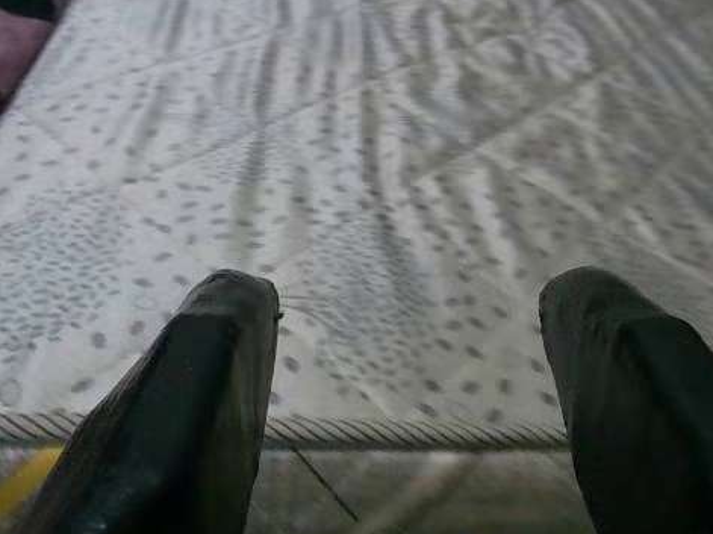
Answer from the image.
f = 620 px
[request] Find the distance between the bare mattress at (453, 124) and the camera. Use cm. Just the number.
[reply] 42.2
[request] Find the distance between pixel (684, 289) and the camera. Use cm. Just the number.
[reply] 34.0
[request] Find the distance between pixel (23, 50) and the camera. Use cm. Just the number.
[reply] 37.7
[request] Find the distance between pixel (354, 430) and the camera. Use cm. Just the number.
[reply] 24.5
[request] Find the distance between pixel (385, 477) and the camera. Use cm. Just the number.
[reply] 24.4
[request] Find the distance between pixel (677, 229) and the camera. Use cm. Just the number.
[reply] 38.0
